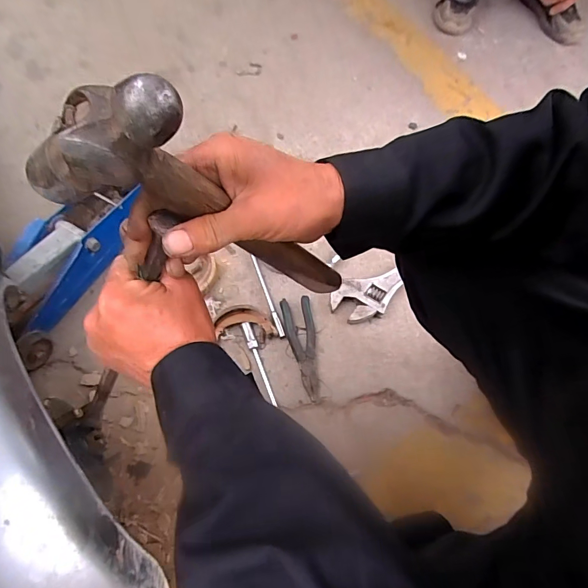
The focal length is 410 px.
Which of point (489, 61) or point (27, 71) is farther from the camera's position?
point (489, 61)

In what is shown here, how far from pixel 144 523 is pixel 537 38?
150.0 centimetres

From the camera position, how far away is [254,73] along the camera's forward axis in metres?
1.034

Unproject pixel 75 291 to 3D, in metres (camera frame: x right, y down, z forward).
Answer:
(-0.375, -0.003, 0.684)

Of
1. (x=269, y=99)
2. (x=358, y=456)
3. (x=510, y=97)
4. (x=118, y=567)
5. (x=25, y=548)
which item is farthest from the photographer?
(x=510, y=97)

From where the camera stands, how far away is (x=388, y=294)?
0.735m

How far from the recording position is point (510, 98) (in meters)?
1.122

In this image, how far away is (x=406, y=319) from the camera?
2.440ft

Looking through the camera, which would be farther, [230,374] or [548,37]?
[548,37]

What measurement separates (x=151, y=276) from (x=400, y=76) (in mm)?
1042

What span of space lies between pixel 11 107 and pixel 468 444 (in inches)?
47.43

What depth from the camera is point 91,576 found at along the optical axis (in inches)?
10.12

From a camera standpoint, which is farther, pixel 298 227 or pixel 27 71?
pixel 27 71

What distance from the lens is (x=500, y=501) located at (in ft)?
2.016

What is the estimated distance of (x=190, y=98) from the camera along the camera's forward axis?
1047 mm

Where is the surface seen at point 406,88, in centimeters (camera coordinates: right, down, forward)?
(28.4, -51.8, 106.9)

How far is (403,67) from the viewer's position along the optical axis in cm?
110.6

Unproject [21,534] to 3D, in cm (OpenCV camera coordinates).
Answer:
(-16.8, 14.9, 23.8)

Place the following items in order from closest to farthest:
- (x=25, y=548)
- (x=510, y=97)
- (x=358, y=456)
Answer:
(x=25, y=548)
(x=358, y=456)
(x=510, y=97)

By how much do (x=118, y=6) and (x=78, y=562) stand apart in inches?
52.60

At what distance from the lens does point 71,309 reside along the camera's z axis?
2.303ft

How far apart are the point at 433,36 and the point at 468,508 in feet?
3.917

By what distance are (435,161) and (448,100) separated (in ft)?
3.089
